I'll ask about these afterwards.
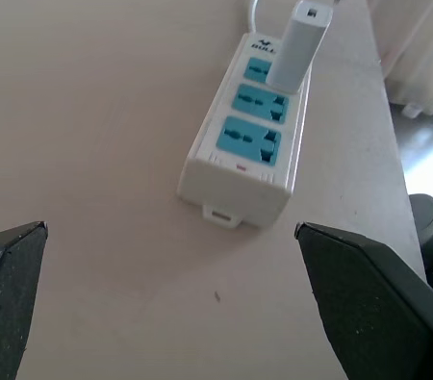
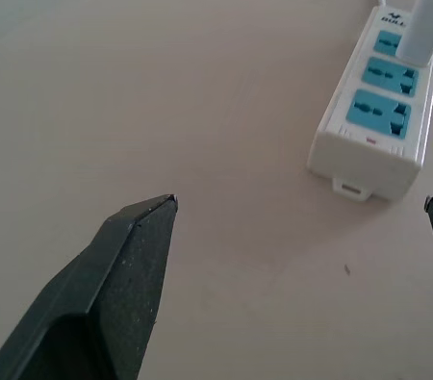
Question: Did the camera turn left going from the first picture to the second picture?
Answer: Yes.

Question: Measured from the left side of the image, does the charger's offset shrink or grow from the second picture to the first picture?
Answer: Shrink.

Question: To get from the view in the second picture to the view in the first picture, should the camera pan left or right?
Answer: Right.

